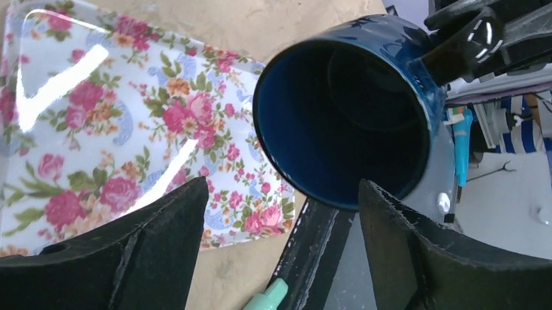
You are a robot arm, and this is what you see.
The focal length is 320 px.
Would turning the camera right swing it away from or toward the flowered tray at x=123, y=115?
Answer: away from
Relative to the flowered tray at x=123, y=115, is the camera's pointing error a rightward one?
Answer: yes
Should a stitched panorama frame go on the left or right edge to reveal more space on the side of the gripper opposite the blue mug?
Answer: left
